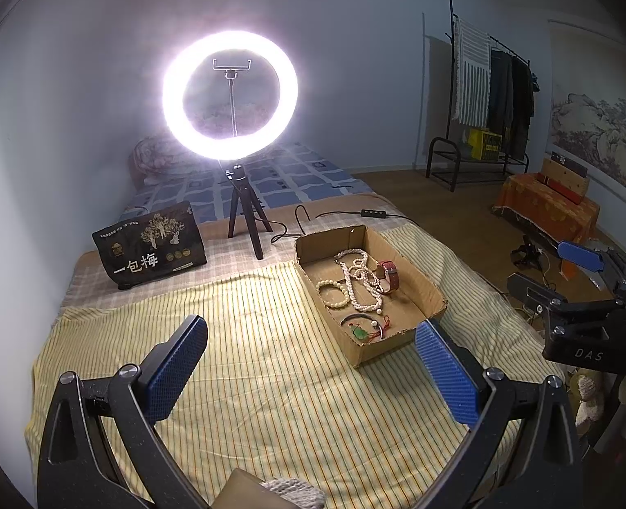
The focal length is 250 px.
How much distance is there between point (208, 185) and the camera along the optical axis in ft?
3.252

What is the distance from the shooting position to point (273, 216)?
705 mm

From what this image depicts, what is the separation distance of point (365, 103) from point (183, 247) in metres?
1.843

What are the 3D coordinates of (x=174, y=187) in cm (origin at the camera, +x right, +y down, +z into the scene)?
(-63.7, -30.6, 100.6)

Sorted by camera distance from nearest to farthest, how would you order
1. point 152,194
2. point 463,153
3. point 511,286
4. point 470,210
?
point 511,286 → point 152,194 → point 470,210 → point 463,153

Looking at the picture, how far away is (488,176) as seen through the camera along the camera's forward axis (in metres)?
2.143

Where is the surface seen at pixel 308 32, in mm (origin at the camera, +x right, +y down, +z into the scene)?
(-20, -1563, 1261)

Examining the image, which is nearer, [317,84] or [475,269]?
[475,269]

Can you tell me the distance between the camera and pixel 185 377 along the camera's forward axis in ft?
0.260

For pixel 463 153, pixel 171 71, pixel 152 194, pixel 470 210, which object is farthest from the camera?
pixel 463 153

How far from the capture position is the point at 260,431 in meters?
0.256

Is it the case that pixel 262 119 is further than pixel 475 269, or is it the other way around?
pixel 475 269

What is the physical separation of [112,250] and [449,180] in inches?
90.17

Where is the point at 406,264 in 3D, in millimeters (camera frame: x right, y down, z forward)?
(168, 18, 434)

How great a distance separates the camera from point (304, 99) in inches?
61.85

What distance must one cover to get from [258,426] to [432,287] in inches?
13.13

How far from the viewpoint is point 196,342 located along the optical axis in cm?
9.1

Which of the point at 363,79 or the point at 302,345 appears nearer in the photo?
the point at 302,345

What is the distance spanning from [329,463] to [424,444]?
121 millimetres

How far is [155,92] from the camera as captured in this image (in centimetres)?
113.2

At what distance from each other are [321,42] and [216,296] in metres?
1.842

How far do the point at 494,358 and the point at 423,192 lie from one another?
5.413ft

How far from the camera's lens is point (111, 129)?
731 millimetres
